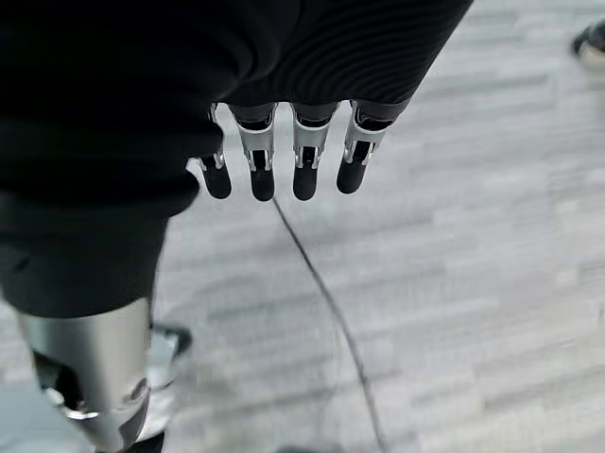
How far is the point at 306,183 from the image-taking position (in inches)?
7.35

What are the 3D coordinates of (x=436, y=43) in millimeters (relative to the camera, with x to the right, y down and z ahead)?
(34, -46, 69)

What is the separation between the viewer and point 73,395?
71mm

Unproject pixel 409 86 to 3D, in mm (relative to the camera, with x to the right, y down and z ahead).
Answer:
(34, -44, 85)

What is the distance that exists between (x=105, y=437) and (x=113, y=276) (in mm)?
54

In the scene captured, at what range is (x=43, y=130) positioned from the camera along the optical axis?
0.150ft

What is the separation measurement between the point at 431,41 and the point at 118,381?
0.364 ft

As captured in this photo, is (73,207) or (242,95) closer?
(73,207)

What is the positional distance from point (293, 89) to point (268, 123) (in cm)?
6.0

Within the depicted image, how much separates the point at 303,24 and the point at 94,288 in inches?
2.68

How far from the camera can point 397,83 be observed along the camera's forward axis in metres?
0.082

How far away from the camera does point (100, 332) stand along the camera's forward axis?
0.066 metres

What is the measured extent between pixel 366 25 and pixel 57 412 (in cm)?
57.5

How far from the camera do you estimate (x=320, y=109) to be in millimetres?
116

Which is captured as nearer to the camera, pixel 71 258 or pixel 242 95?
pixel 71 258

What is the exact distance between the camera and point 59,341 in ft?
0.209

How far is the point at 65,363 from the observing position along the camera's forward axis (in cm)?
6.7

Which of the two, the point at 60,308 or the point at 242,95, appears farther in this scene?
the point at 242,95

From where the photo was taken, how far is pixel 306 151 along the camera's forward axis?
162 millimetres

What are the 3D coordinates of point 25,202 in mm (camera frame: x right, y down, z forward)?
(-43, -6, 49)

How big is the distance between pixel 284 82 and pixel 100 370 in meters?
0.084
